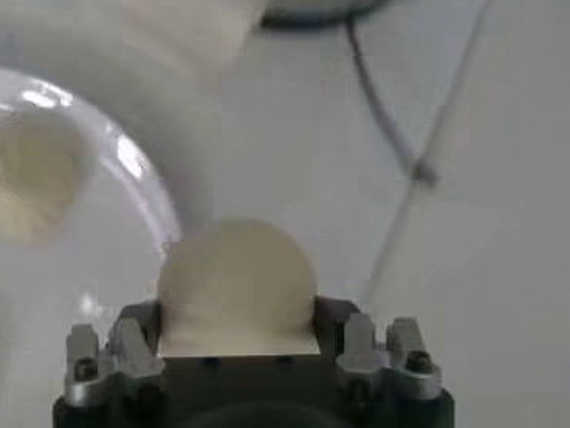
Tell me if the surface at (48, 13) is farther away than the surface at (98, 424).
A. Yes
B. No
A
